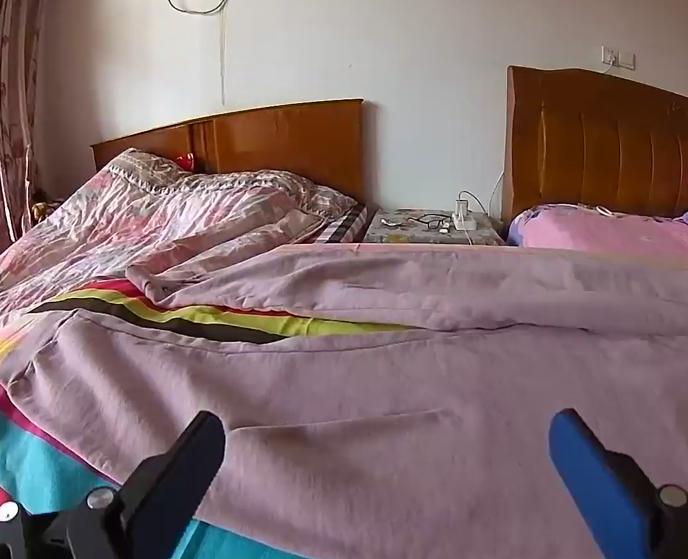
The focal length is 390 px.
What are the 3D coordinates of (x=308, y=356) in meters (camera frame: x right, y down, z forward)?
(-0.034, 0.072, 0.365)

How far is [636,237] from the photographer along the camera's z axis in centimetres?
100.1

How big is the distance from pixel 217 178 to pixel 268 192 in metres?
0.336

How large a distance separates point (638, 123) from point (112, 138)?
2590 mm

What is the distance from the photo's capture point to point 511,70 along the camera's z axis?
4.380ft

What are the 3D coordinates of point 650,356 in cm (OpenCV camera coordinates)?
(29.4, 7.1, 29.0)

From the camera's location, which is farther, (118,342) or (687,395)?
(118,342)

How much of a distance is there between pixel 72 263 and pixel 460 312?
4.393 ft

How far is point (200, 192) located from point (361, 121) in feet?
2.386

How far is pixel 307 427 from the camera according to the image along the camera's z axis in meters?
0.276

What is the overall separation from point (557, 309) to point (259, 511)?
335 mm

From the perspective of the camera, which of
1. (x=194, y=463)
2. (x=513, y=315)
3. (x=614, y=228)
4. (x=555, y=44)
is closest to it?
(x=194, y=463)

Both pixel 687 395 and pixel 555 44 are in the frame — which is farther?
pixel 555 44

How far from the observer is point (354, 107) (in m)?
1.545

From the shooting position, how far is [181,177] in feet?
5.401

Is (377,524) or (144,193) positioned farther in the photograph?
(144,193)

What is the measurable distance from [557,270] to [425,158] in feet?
4.067

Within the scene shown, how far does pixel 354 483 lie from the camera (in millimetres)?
227

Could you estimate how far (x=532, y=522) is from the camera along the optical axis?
0.586ft

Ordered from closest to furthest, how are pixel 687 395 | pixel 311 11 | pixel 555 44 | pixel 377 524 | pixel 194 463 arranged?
pixel 194 463 → pixel 377 524 → pixel 687 395 → pixel 555 44 → pixel 311 11

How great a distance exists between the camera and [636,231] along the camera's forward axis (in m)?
1.052

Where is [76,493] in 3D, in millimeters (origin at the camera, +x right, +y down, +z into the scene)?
(-208, 153, 211)

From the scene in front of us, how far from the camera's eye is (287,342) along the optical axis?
0.382m
